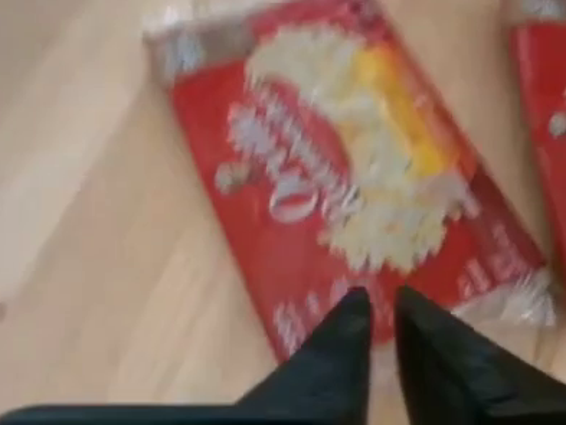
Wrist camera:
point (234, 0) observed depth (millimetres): 233
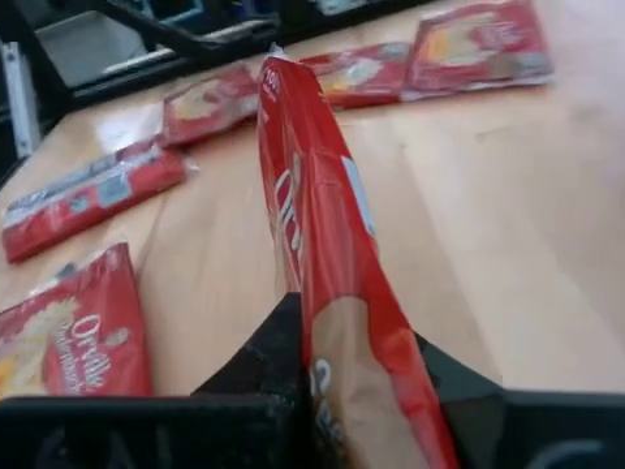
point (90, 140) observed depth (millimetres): 467
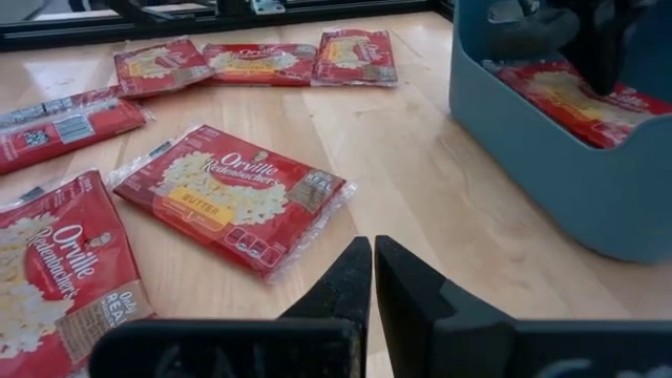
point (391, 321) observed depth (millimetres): 86
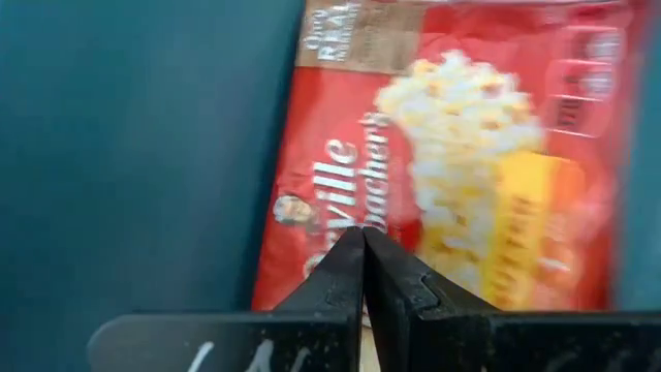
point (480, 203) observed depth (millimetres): 106
